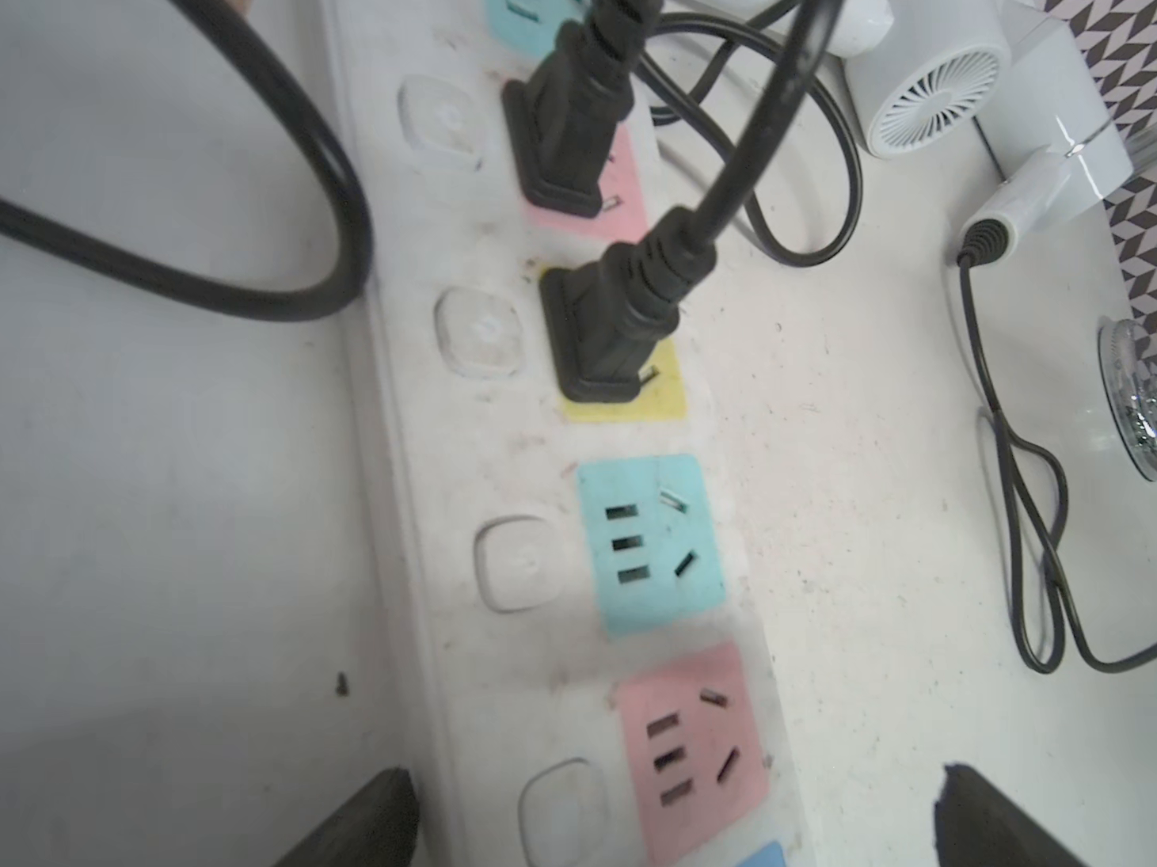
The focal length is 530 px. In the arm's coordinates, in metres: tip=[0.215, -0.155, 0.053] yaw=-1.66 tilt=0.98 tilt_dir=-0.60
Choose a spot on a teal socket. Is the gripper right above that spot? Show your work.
Teal socket: pixel (652, 540)
Spot straight below the gripper: (605, 771)
Gap right in the picture ≈ 0.010 m
Gap up in the picture ≈ 0.045 m
Picture right, in the arm's axes = (cos(yaw), sin(yaw)) = (cos(-1.66), sin(-1.66)) = (-0.089, -0.996)
Picture up, in the arm's axes = (-sin(yaw), cos(yaw)) = (0.996, -0.089)
Move = gap right × picture right + gap up × picture up = 0.010 × (-0.089, -0.996) + 0.045 × (0.996, -0.089) = (0.044, -0.014) m
Goal = tip + move = (0.215, -0.155) + (0.044, -0.014) = (0.259, -0.169) m
Distance to move = √(0.044² + (-0.014)²) = 0.046 m
Lined up (within 0.02 m)? 0.046 ≥ 0.02, so no
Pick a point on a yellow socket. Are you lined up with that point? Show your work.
Yellow socket: pixel (656, 401)
Spot straight below the gripper: (605, 771)
Gap right in the picture ≈ 0.010 m
Gap up in the picture ≈ 0.078 m
Picture right, in the arm's axes = (cos(yaw), sin(yaw)) = (cos(-1.66), sin(-1.66)) = (-0.089, -0.996)
Picture up, in the arm's axes = (-sin(yaw), cos(yaw)) = (0.996, -0.089)
Move = gap right × picture right + gap up × picture up = 0.010 × (-0.089, -0.996) + 0.078 × (0.996, -0.089) = (0.077, -0.017) m
Goal = tip + move = (0.215, -0.155) + (0.077, -0.017) = (0.292, -0.172) m
Distance to move = √(0.077² + (-0.017)²) = 0.079 m
Lined up (within 0.02 m)? 0.079 ≥ 0.02, so no
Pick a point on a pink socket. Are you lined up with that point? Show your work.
Pink socket: pixel (628, 207)
Spot straight below the gripper: (605, 771)
Gap right in the picture ≈ -0.001 m
Gap up in the picture ≈ 0.127 m
Picture right, in the arm's axes = (cos(yaw), sin(yaw)) = (cos(-1.66), sin(-1.66)) = (-0.089, -0.996)
Picture up, in the arm's axes = (-sin(yaw), cos(yaw)) = (0.996, -0.089)
Move = gap right × picture right + gap up × picture up = -0.001 × (-0.089, -0.996) + 0.127 × (0.996, -0.089) = (0.127, -0.010) m
Goal = tip + move = (0.215, -0.155) + (0.127, -0.010) = (0.342, -0.165) m
Distance to move = √(0.127² + (-0.010)²) = 0.127 m
Lined up (within 0.02 m)? 0.127 ≥ 0.02, so no
